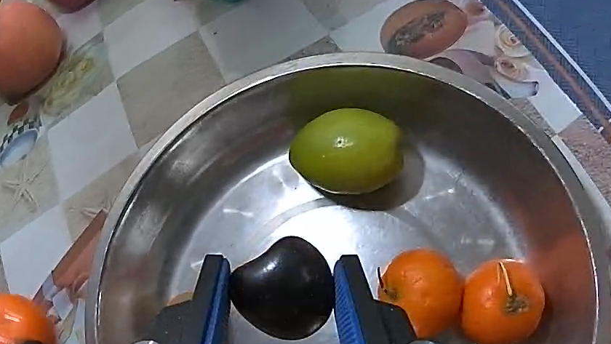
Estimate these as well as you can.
Query: In this image, is the green fruit narrower than 0.03 metres? Reply YES or NO.
Result: NO
Query: will need to grip the dark plum, how wide is it
I need it in metres. Reply in plain English.
Result: Around 0.028 metres across.
Query: Find the depth of the green fruit. I need it in metres. Reply in plain English.
Result: That's 0.191 metres.
Query: Need the closer of the steel bowl and the dark plum to the camera. Reply in plain English.
Result: The dark plum is nearer the lens.
